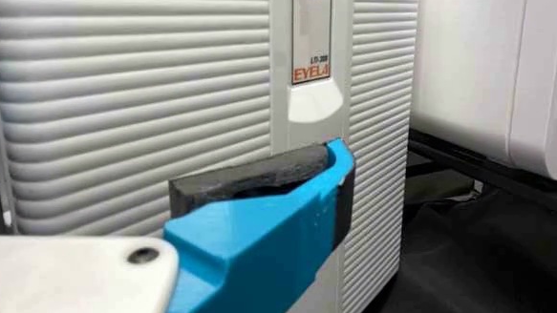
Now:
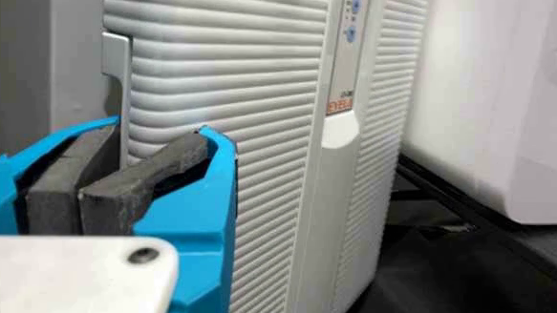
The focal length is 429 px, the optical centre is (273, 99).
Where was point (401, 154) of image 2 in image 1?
[410, 127]
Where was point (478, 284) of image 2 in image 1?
[504, 254]
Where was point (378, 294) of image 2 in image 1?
[405, 282]
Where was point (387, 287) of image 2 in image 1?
[413, 273]
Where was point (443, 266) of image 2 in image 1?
[464, 240]
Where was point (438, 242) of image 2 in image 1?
[451, 215]
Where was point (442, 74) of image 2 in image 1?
[448, 30]
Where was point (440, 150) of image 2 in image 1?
[456, 115]
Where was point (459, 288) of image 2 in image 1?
[486, 262]
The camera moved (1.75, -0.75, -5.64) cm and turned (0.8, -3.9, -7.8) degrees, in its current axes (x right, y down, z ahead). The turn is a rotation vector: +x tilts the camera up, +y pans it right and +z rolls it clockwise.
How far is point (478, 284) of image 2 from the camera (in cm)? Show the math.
In image 1: (504, 254)
Lens distortion: small
With the camera's turn undone = (504, 254) rotated by (-0.8, 3.9, 7.8) degrees = (519, 300)
Parallax in x = 519 - 478 = 41 px
Pixels from centre = 519 - 273 = 246 px
Depth = (focal length · move right - pixels from centre · move ahead) / parallax = (429 · 1.75 - 246 · (-5.64)) / 41 = (750.75 - (-1387.44)) / 41 = 2138.19 / 41 = 52.2 cm
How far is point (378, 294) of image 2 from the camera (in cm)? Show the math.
In image 1: (405, 282)
Lens distortion: small
With the camera's turn undone = (405, 282) rotated by (-0.8, 3.9, 7.8) degrees = (411, 312)
Parallax in x = 411 - 378 = 33 px
Pixels from centre = 411 - 273 = 138 px
Depth = (focal length · move right - pixels from centre · move ahead) / parallax = (429 · 1.75 - 138 · (-5.64)) / 33 = (750.75 - (-778.32)) / 33 = 1529.07 / 33 = 46.3 cm
